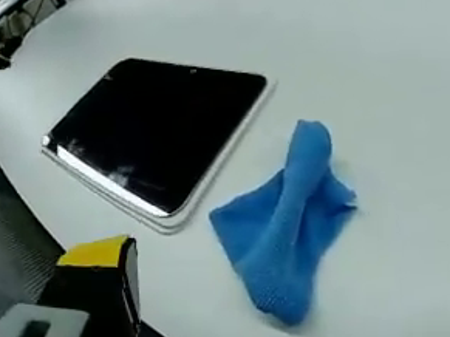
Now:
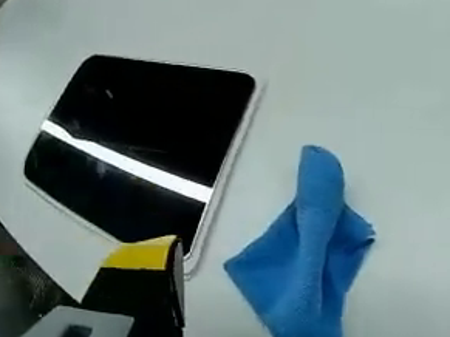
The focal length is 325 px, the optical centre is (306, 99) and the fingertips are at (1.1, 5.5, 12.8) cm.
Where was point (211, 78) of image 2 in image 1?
[229, 78]
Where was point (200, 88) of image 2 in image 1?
[217, 87]
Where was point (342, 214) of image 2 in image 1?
[325, 176]
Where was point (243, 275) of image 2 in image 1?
[225, 226]
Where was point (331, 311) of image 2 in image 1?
[304, 267]
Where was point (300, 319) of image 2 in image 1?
[272, 270]
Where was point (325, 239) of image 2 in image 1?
[305, 194]
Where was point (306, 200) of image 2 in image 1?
[293, 160]
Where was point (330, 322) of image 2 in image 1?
[301, 277]
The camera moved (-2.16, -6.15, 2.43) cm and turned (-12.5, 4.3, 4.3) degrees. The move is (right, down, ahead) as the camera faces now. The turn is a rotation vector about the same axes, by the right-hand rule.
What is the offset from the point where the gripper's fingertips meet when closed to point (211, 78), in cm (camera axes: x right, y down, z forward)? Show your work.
In image 1: (229, 78)
Lens distortion: small
Without the rotation = (229, 78) rotated by (12.5, -4.3, -4.3) degrees = (195, 11)
Parallax in y = 11 − 78 = -67 px
Pixels from centre = 11 − 99 = -88 px
Depth = (focal length × move down − pixels from centre × move ahead) ÷ parallax = (325 × (-6.15) − (-88) × 2.43) ÷ (-67) = (-1998.75 − (-213.84)) ÷ (-67) = -1784.91 ÷ (-67) = 26.6 cm
Right of the camera ≈ -8.0 cm
Down from the camera ≈ -1.8 cm
Offset = (right, down, depth) − fingertips = (-8.0, -1.8, 26.6) − (1.1, 5.5, 12.8) = (-9.1, -7.3, 13.8) cm
Between the fingers? no
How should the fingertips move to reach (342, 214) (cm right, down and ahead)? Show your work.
In image 1: (325, 176)
Lens distortion: small
Without the rotation = (325, 176) rotated by (12.5, -4.3, -4.3) degrees = (303, 103)
Parallax in y = 103 − 214 = -111 px
Pixels from centre = 103 − 99 = 4 px
Depth = (focal length × move down − pixels from centre × move ahead) ÷ parallax = (325 × (-6.15) − 4 × 2.43) ÷ (-111) = (-1998.75 − 9.72) ÷ (-111) = -2008.47 ÷ (-111) = 18.1 cm
Right of the camera ≈ 2.1 cm
Down from the camera ≈ 6.7 cm
Offset = (right, down, depth) − fingertips = (2.1, 6.7, 18.1) − (1.1, 5.5, 12.8) = (1.0, 1.2, 5.3) cm
Between the fingers? no
